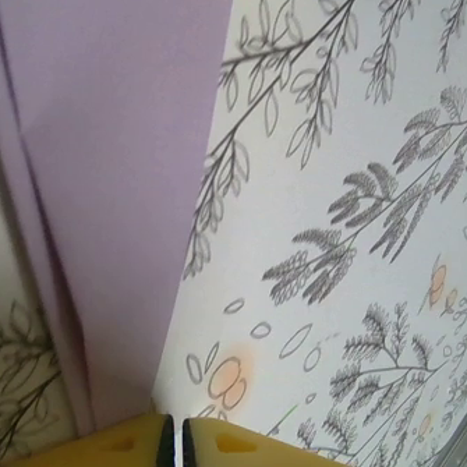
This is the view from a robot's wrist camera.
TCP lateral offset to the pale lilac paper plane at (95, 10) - 1.0 centimetres to the left
